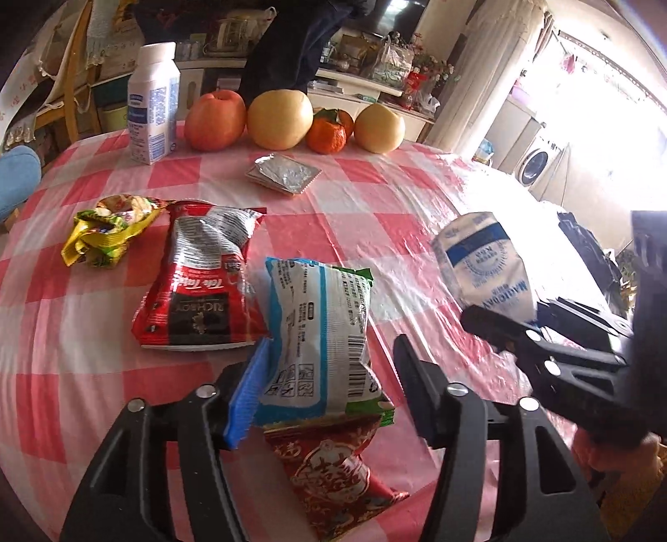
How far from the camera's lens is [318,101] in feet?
3.588

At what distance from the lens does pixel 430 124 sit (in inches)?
57.15

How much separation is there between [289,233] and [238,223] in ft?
0.167

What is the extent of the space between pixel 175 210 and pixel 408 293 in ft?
0.623

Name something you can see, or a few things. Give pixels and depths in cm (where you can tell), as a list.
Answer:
- checked counter [374,217]: 25.5 cm
- red-and-silver bag [200,284]: 13.5 cm
- white pouch [487,267]: 12.5 cm
- yellow wrapper [104,229]
- blue-green snack packet [321,334]
- red packet [334,467]: 8.8 cm

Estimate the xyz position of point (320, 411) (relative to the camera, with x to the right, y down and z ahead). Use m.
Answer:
(-0.006, 0.060, 0.102)

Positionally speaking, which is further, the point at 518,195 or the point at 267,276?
the point at 518,195

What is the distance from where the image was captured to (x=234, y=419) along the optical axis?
65mm

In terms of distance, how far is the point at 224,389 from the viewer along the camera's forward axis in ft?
0.246

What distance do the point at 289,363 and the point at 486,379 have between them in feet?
0.543

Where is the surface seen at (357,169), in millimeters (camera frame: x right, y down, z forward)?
(31, -139, 312)

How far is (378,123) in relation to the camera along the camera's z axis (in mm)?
321

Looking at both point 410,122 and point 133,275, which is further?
point 410,122

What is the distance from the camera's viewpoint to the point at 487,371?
17.8 cm

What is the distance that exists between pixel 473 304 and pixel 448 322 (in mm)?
78

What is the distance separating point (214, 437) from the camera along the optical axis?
57mm

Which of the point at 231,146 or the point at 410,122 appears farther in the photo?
the point at 410,122

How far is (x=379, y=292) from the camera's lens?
0.194 meters
